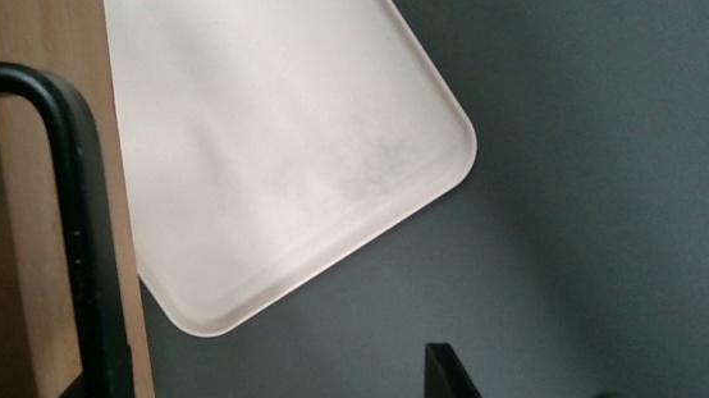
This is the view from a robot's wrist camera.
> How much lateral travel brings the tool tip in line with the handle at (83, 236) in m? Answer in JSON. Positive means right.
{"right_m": -0.038}
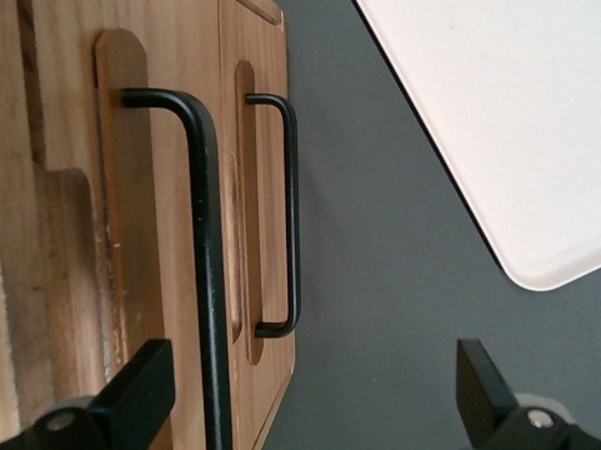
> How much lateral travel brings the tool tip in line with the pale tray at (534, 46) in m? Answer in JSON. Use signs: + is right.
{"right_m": 0.174}
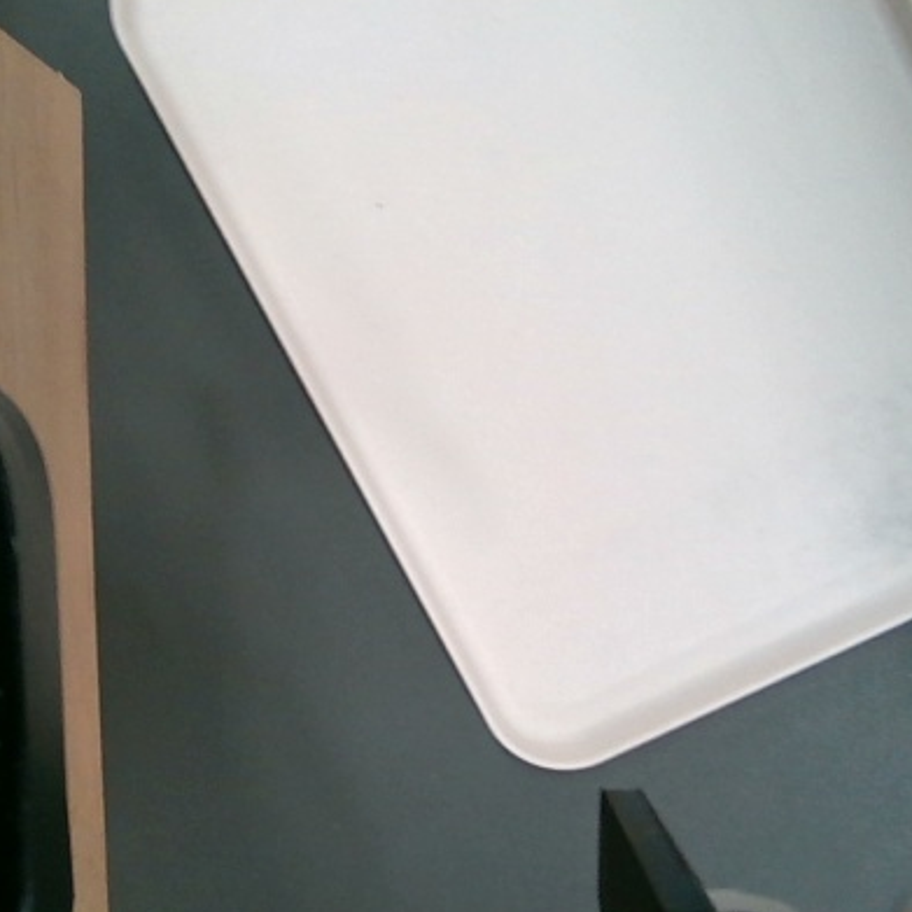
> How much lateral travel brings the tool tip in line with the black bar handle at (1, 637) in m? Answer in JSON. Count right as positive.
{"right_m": -0.036}
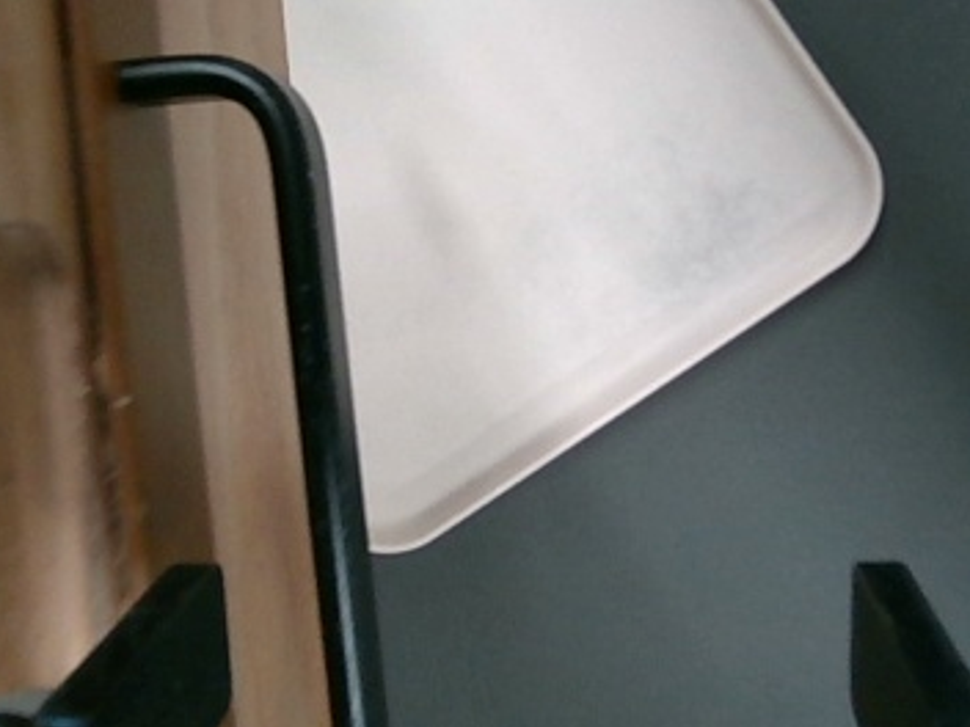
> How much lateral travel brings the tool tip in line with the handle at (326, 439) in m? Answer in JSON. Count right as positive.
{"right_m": -0.034}
